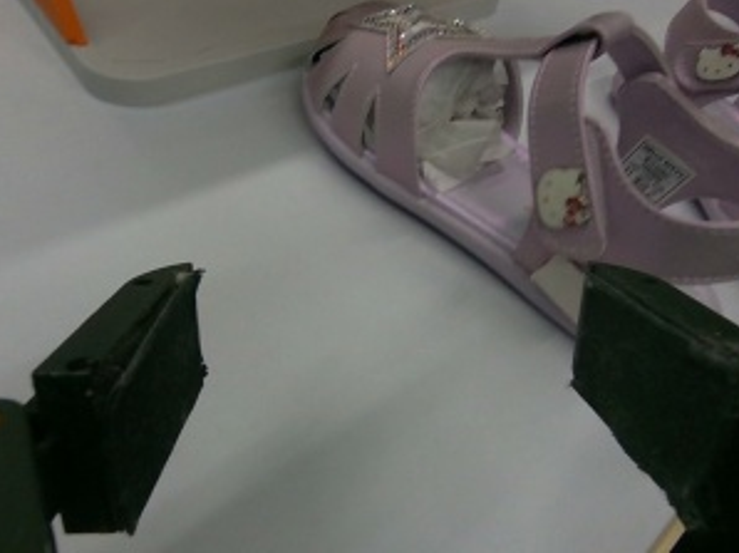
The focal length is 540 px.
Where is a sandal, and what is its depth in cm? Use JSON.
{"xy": [593, 219], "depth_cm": 13.7}
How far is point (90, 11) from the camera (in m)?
0.23
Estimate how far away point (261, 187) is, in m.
0.19
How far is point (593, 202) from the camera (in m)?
0.14
